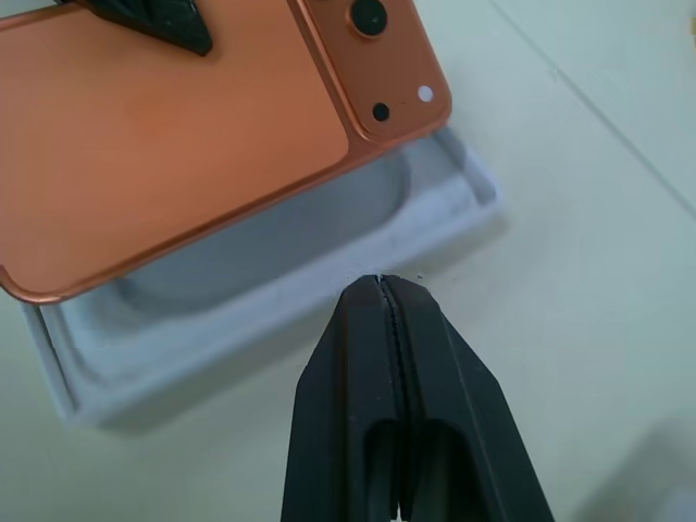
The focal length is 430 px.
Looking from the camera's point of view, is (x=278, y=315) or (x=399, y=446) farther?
(x=278, y=315)

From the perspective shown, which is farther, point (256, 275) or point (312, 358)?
point (256, 275)

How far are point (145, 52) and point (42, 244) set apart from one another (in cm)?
6.5

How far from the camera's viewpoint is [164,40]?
132mm

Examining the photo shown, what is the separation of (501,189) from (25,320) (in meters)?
0.209

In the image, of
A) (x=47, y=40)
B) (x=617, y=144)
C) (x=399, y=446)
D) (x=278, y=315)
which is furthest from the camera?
(x=617, y=144)

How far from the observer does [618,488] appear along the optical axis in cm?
15.6

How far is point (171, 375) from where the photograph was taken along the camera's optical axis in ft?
0.508

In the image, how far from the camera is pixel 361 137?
5.96 inches

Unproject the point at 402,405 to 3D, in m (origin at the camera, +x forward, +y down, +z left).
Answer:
(0.062, 0.021, -0.009)

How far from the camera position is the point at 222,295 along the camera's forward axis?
0.551 feet

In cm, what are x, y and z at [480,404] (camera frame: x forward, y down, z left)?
(6.3, 2.1, -2.0)

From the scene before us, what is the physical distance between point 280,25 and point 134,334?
0.122 m

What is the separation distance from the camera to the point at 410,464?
63 millimetres

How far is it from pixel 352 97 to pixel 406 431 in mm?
123

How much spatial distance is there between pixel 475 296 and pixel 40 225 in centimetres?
15.8

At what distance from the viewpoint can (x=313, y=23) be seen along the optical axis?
5.84 inches

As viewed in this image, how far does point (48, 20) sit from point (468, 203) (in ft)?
0.561

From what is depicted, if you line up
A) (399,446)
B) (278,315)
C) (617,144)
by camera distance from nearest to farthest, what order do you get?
1. (399,446)
2. (278,315)
3. (617,144)

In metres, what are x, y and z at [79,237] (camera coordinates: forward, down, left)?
(0.123, -0.007, 0.076)

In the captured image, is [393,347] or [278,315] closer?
[393,347]

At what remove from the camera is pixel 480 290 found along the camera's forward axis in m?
0.185

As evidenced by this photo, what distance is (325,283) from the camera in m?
0.177
